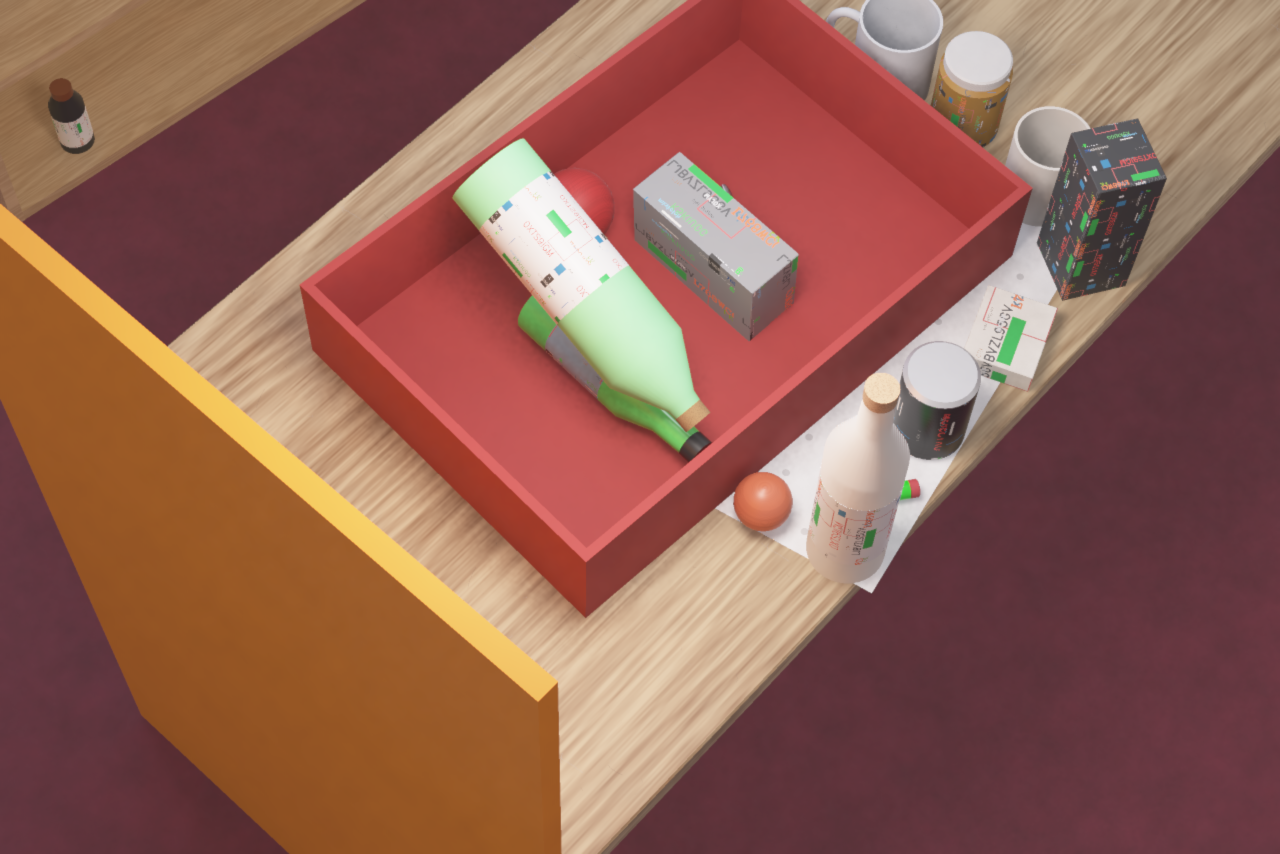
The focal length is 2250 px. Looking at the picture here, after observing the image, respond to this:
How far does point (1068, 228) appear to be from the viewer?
2232 mm

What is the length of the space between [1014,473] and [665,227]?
35.49 inches

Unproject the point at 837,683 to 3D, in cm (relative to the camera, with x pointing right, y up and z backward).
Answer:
(24.6, -32.0, -280.9)

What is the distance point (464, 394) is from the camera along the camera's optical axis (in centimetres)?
222.3

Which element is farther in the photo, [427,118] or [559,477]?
[427,118]

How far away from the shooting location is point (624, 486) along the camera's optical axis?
2.18 m

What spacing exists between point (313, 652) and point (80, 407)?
11.15 inches

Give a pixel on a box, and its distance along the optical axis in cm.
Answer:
[1009,336], 224.2 cm

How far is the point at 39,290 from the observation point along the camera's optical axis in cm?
172.3

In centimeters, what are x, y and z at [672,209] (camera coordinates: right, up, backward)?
(3.2, 21.4, -222.3)

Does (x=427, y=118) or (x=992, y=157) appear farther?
(x=427, y=118)

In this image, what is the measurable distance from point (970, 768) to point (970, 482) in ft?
1.30

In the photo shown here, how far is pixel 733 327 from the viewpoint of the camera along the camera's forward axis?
226.8 centimetres

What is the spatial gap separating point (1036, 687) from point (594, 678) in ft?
2.99

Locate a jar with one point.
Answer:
(974, 84)

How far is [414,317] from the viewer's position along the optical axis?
2.27 metres

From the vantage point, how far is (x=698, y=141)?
238.2cm

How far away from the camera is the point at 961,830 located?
8.920 ft

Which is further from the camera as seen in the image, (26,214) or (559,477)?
(26,214)
